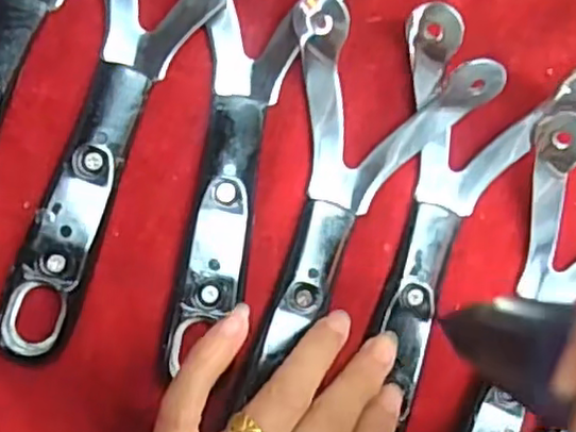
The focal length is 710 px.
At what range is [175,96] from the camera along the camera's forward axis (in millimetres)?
296

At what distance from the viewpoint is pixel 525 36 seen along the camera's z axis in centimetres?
32.8

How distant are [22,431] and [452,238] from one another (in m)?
0.200

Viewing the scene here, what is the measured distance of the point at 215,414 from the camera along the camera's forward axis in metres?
0.261

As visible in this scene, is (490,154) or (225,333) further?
(490,154)

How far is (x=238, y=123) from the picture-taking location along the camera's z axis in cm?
29.8

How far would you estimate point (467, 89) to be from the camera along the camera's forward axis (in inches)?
11.75

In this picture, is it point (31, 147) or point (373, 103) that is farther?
point (373, 103)

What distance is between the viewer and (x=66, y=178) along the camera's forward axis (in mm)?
279

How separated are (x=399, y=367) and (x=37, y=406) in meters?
0.151

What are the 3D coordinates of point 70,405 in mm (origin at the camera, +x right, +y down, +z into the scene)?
(-89, 78, 288)

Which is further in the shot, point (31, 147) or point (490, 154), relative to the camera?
point (490, 154)

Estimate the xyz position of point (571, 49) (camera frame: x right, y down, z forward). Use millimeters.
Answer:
(129, -76, 333)

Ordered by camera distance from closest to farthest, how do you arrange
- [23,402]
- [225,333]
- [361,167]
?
1. [225,333]
2. [23,402]
3. [361,167]

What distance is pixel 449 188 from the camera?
12.65 inches

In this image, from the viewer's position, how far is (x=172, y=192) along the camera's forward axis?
0.971ft

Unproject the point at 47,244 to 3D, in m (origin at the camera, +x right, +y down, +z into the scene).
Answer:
(-0.094, 0.011, 0.274)

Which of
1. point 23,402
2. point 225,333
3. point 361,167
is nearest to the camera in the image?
point 225,333

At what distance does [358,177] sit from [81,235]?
12.0 centimetres

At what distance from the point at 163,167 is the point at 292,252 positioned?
0.066 metres

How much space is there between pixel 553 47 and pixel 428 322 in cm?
13.8

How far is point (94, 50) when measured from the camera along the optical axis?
0.292 meters

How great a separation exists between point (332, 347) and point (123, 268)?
9.0cm
